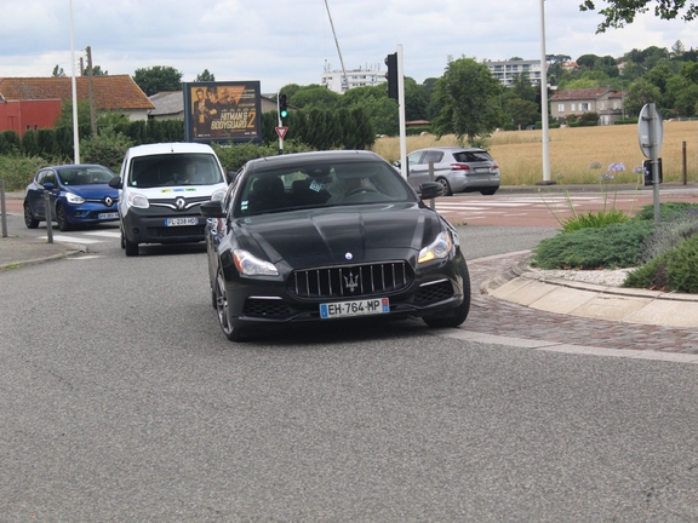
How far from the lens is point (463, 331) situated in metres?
9.31

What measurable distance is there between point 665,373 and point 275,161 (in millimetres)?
4638

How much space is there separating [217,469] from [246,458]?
0.69 ft

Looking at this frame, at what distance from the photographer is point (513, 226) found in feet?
69.6

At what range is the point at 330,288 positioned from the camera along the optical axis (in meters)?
8.70

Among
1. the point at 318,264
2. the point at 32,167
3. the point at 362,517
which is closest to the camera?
the point at 362,517

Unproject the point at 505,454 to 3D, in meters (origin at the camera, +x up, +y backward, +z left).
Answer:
(-0.90, -5.46, -0.73)

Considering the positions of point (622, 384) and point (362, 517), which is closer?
point (362, 517)

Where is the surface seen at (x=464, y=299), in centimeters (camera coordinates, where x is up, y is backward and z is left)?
(-30, -921, -91)

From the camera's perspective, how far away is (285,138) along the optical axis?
66.5 meters

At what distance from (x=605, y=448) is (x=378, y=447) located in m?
1.07

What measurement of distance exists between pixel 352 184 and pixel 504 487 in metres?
5.59

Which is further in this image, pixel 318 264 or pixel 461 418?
pixel 318 264

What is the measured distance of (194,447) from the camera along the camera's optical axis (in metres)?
5.87

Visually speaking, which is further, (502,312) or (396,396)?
(502,312)

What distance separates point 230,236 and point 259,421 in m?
3.23

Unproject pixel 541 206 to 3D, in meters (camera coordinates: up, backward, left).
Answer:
(1.30, -27.70, -4.53)

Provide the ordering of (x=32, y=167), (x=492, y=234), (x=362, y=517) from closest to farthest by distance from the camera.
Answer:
(x=362, y=517) < (x=492, y=234) < (x=32, y=167)

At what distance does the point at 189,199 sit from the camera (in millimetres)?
18842

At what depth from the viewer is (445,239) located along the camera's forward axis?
9.10m

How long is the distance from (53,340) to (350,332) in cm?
251

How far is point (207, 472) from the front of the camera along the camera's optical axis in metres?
5.37

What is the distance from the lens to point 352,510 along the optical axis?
4699 mm
